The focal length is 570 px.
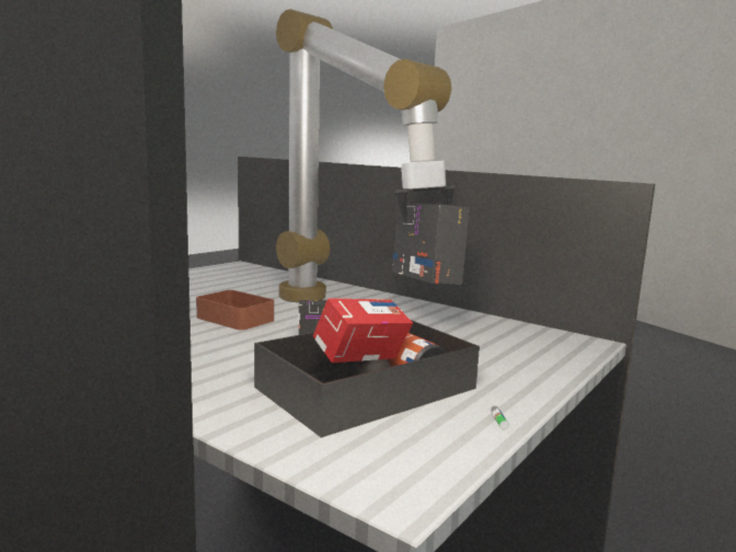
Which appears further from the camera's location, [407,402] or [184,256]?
[407,402]

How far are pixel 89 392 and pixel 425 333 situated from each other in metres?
0.744

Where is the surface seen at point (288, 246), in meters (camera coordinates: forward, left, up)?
(1.430, 0.195, 0.072)

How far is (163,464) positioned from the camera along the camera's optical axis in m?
0.296

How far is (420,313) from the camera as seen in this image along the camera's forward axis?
138.0 cm

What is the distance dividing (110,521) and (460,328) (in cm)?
100.6

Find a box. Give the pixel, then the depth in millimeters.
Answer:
[361, 330], 839 millimeters

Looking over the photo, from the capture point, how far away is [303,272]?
57.00 inches

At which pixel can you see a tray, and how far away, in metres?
(234, 314), 1.206 metres

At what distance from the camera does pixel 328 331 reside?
0.856 metres

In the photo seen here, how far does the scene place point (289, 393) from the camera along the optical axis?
2.706ft

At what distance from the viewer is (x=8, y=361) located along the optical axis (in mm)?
390

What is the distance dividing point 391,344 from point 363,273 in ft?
2.434

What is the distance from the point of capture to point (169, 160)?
271mm

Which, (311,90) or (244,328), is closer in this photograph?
(244,328)

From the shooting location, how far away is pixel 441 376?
0.883 meters

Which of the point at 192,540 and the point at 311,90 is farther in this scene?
the point at 311,90

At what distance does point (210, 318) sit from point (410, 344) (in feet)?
1.703

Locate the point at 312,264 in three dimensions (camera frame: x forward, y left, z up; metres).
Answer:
(1.456, 0.138, 0.029)
